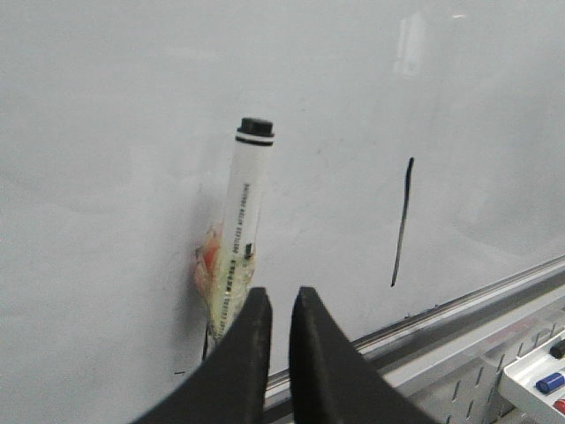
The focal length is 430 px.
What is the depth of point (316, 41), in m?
0.195
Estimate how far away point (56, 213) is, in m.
0.153
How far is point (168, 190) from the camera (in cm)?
17.5
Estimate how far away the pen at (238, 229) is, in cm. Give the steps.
Real size ~ 1.4 cm
Opposite edges: (223, 227), (256, 232)
Size in the image = sqrt((256 - 223)**2 + (232 - 227)**2) = 33 px
Depth = focal length * real size / size in the image = 430 * 1.4 / 33 = 18.2 cm
